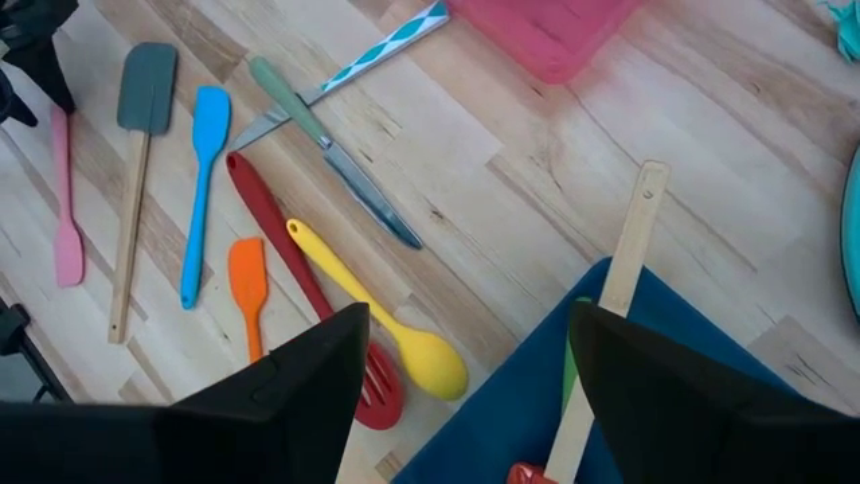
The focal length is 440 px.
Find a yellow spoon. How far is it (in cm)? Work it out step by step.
Location: (434, 363)
Edge pixels: (289, 220), (463, 394)
Apparent size = √((463 - 289)² + (394 - 220)²) = 246 px
True size ≈ 20.3 cm
Distance = focal length × true size / apparent size = 440 × 20.3 / 246 = 36.3 cm
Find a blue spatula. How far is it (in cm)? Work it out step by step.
Location: (212, 100)
Edge pixels: (197, 292), (214, 87)
Apparent size = √((214 - 197)² + (292 - 87)²) = 206 px
True size ≈ 19.1 cm
Distance = focal length × true size / apparent size = 440 × 19.1 / 206 = 40.8 cm
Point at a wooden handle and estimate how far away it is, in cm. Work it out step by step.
Location: (139, 143)
Edge pixels: (115, 343), (140, 132)
Apparent size = √((140 - 115)² + (343 - 132)²) = 212 px
True size ≈ 21.4 cm
Distance = focal length × true size / apparent size = 440 × 21.4 / 212 = 44.4 cm
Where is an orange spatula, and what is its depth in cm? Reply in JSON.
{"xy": [246, 260], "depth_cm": 39.1}
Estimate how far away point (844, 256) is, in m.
0.26
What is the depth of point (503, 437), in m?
0.33
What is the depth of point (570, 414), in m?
0.28
